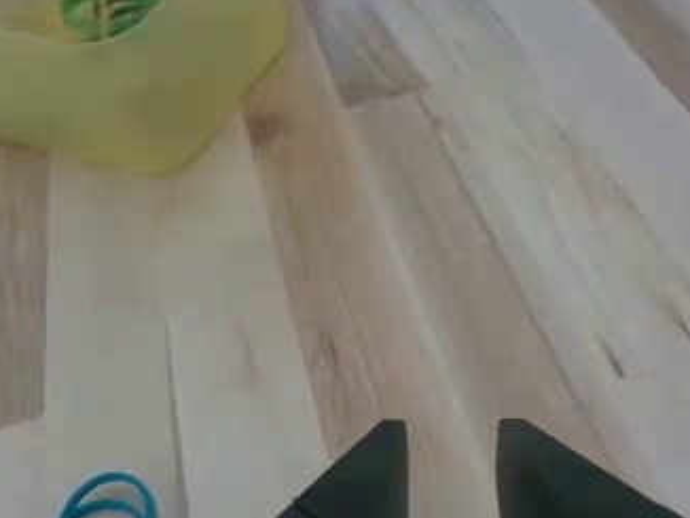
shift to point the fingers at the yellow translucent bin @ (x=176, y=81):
10 centimetres left and 5 centimetres up
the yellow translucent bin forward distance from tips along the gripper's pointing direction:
20 centimetres
